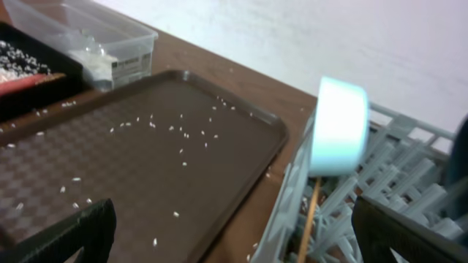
- How much farther forward along the approach axis is the brown tray at (126, 161) than the fingertips?
(a) 12.9 centimetres (b) 20.5 centimetres
- b
- You're trying to reach the brown tray at (126, 161). Move left or right?
(a) right (b) left
- b
